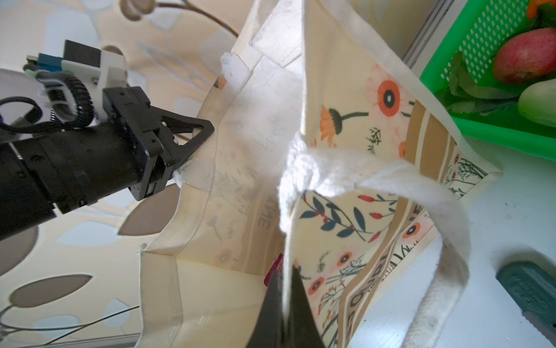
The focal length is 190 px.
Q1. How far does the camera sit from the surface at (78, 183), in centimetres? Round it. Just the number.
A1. 15

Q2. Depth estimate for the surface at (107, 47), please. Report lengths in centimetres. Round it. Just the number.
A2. 24

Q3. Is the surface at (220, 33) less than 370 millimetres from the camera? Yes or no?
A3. Yes.

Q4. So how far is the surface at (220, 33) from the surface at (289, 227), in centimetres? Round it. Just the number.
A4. 30

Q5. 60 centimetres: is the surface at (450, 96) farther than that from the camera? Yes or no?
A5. No.

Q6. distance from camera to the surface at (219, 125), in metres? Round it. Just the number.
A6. 0.26

